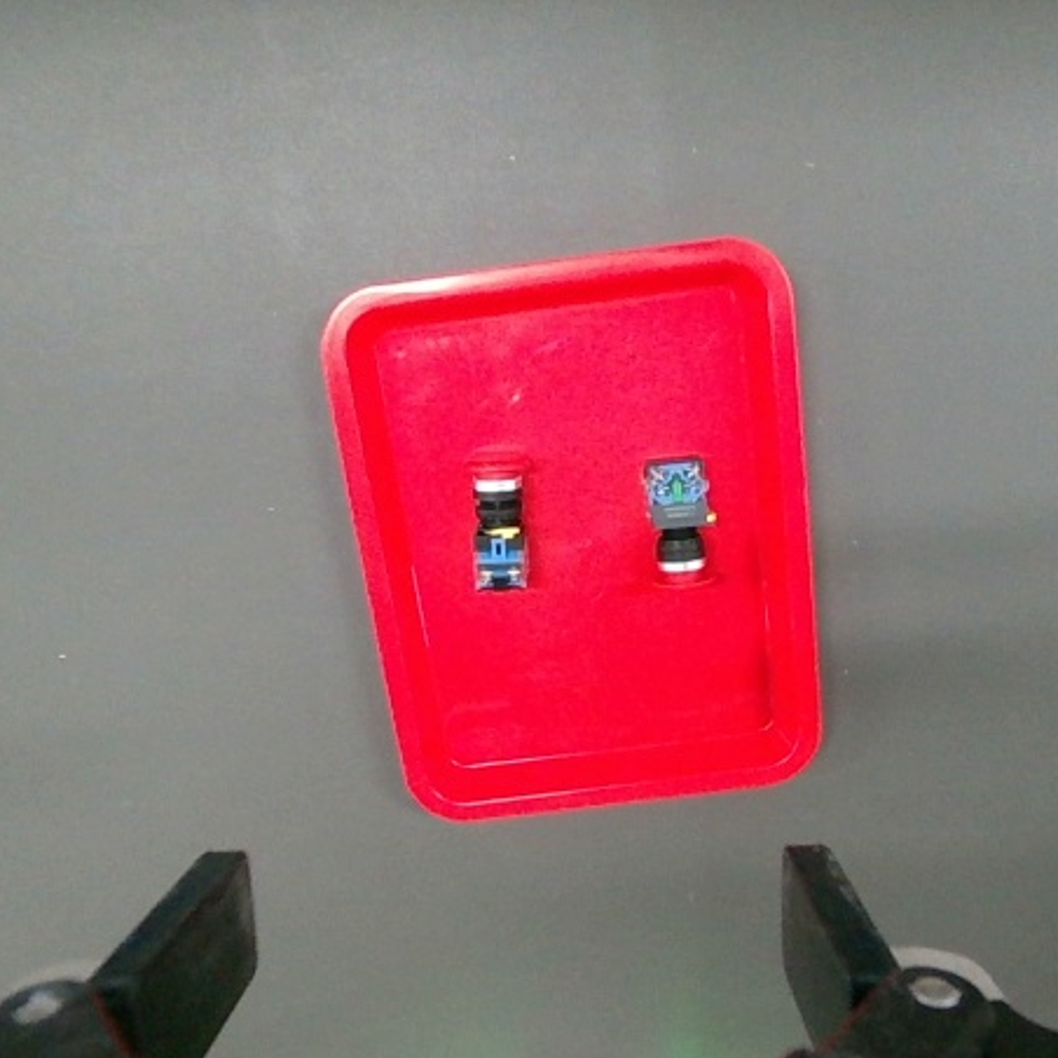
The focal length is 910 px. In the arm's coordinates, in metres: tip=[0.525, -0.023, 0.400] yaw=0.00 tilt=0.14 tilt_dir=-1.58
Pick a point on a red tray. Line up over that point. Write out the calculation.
Red tray: at (574, 670)
Where the gripper would land: (562, 517)
Error right in the picture: about 0.006 m
Error up in the picture: about -0.101 m
Picture right, in the arm's axes = (cos(yaw), sin(yaw)) = (cos(0.00), sin(0.00)) = (1.000, 0.000)
Picture up, in the arm's axes = (-sin(yaw), cos(yaw)) = (0.000, 1.000)
Move = error right * picture right + error up * picture up = 0.006 * (1.000, 0.000) + (-0.101) * (0.000, 1.000) = (0.006, -0.101) m
Goal = tip + move = (0.525, -0.023) + (0.006, -0.101) = (0.531, -0.124) m
Length of the move = sqrt(0.006^2 + (-0.101)^2) = 0.101 m
Already lined up (within 0.02 m)? 0.101 >= 0.02, so no
